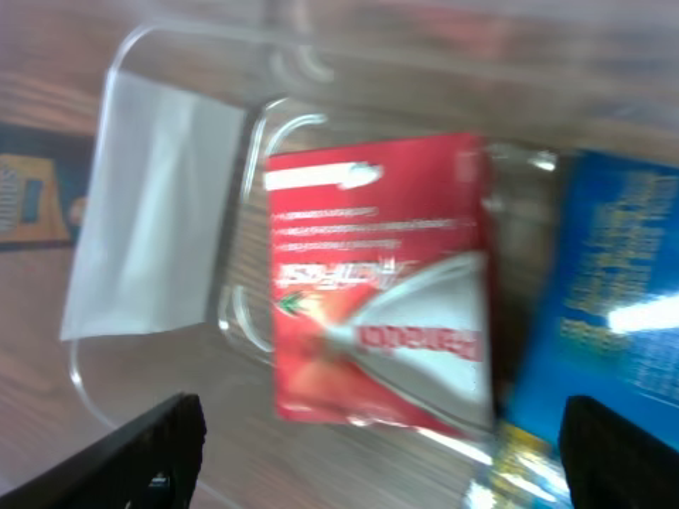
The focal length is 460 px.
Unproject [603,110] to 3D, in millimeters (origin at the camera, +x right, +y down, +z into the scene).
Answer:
(85, -46, 141)

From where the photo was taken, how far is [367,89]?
176 mm

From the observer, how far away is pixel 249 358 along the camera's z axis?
0.691 feet

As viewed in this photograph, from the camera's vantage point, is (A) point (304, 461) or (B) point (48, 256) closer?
(A) point (304, 461)

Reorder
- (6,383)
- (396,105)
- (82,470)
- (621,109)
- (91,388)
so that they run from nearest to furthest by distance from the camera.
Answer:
(82,470) < (621,109) < (396,105) < (91,388) < (6,383)

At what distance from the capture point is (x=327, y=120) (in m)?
0.184

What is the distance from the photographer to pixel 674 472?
59 mm

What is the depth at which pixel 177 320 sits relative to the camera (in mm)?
227

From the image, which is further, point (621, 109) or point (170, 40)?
point (170, 40)

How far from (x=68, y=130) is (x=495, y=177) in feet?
0.726

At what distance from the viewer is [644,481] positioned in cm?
6.3

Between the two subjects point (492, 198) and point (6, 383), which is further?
point (6, 383)

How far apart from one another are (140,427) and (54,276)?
0.737 feet

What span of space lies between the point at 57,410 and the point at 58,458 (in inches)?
1.13

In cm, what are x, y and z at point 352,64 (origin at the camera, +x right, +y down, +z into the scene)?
(0.6, -7.4, 17.8)

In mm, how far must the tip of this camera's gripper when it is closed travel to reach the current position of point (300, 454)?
123

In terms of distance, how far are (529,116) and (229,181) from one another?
0.417ft

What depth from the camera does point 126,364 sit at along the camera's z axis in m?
0.246

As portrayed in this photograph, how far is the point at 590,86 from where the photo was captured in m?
0.142

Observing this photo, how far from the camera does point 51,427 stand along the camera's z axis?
27.7cm

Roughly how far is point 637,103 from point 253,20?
0.152 m

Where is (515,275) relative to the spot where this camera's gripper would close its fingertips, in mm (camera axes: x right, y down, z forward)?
(55, -27, 62)

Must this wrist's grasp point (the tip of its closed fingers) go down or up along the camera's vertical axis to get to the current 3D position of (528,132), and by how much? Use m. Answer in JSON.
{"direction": "up", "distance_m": 0.076}

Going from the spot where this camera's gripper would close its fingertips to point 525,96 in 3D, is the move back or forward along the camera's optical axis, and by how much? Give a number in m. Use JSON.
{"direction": "forward", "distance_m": 0.056}

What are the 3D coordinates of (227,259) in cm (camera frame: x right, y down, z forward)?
(-5.0, 0.2, 21.2)

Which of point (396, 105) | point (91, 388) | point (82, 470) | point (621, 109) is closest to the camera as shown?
point (82, 470)

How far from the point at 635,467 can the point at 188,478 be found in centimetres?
7.9
